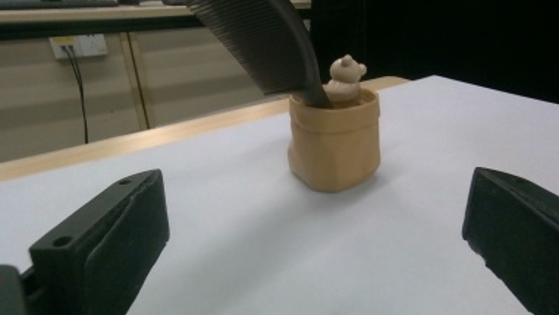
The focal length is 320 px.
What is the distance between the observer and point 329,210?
0.26 m

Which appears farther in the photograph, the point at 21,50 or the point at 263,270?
the point at 21,50

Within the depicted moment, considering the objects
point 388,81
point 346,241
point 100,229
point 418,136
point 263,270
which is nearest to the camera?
point 100,229

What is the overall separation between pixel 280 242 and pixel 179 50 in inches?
53.49

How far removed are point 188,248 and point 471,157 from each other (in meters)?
0.30

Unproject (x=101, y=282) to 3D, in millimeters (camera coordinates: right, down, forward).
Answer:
(-36, 25, 63)

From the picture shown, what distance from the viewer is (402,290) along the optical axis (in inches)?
7.43

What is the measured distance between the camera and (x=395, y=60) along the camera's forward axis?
1196 millimetres

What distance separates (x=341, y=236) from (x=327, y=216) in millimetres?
24

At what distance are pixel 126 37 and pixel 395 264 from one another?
4.469 ft

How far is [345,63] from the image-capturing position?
27.6 centimetres

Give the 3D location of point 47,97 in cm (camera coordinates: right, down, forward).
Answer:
(-85.9, -22.3, 117.6)

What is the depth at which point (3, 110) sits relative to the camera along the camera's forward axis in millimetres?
1115

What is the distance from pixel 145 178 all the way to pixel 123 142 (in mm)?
370

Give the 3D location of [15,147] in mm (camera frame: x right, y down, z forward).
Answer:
(-979, -38, 1175)

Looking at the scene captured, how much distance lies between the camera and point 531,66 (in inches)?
29.91

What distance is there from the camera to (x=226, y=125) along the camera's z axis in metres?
0.46

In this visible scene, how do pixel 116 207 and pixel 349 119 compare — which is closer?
pixel 116 207

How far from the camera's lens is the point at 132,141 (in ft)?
1.37

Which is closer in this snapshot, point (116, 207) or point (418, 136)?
point (116, 207)

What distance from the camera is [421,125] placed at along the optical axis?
40.8cm

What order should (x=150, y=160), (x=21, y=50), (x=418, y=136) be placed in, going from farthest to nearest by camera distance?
(x=21, y=50) → (x=418, y=136) → (x=150, y=160)

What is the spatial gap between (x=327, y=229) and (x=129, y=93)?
133.3cm
